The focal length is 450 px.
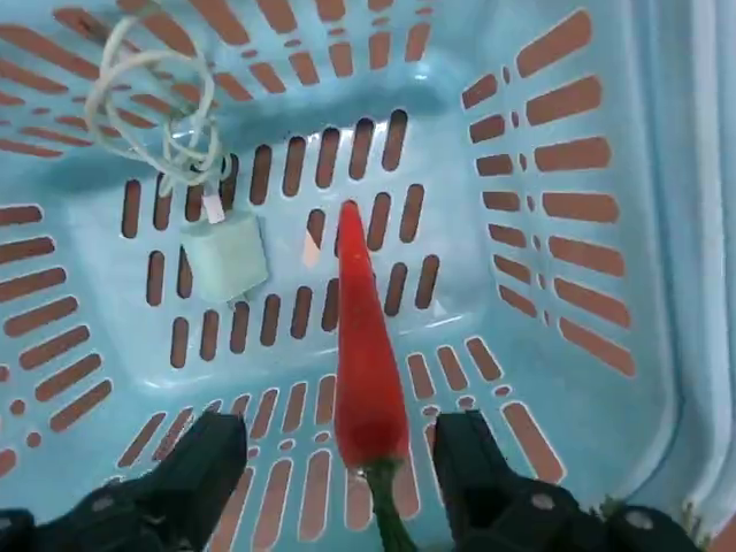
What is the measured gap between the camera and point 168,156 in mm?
217

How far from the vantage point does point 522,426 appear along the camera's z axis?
0.203 m

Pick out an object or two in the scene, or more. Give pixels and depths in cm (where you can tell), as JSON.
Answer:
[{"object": "toy carrot", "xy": [368, 369]}, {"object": "blue basket", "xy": [575, 230], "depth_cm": 17.7}, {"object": "charger", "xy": [224, 257], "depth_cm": 25.9}]

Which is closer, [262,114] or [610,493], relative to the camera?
[610,493]

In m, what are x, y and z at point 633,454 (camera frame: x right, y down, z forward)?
(0.091, 0.061, 0.154)

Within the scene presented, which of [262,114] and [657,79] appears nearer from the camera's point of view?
[657,79]

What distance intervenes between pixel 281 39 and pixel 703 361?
7.56 inches

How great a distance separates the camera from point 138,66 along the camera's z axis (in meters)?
0.168

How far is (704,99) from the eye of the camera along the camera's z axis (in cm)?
10.7

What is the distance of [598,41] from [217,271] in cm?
21.3

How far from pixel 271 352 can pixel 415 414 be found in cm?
12.3

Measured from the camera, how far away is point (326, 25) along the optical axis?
7.21 inches

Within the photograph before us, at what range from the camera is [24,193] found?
255 millimetres

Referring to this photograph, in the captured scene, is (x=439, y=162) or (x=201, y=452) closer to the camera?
(x=201, y=452)

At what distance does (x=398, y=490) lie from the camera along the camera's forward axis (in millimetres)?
186

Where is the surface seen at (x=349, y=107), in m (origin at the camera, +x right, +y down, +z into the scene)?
(-0.014, -0.108, 0.277)

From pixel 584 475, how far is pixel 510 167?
5.59 inches

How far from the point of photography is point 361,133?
0.282 m
